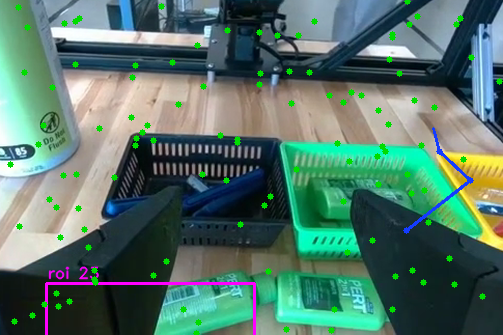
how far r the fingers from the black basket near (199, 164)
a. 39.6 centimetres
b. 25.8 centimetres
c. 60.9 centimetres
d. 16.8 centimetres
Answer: b.
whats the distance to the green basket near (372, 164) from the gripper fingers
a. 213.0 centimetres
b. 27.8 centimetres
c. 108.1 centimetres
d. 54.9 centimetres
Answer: b.
